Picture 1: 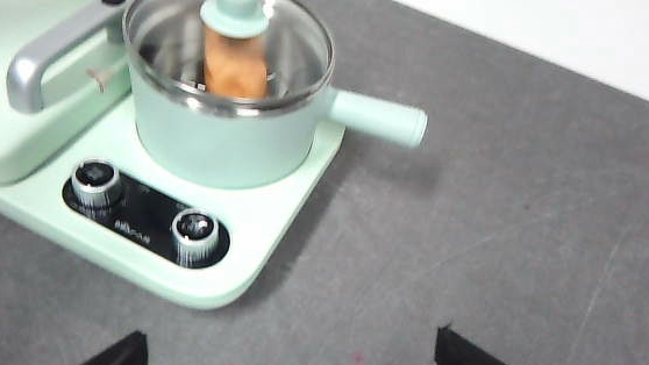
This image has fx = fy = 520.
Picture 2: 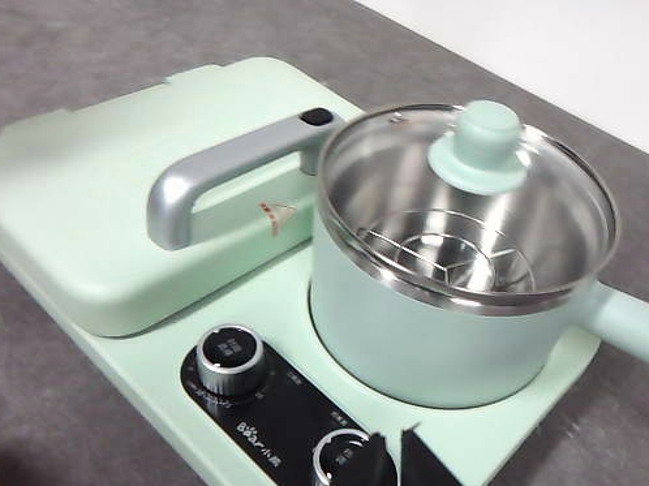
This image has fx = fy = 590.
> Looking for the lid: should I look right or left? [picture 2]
right
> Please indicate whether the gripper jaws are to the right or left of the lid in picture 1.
right
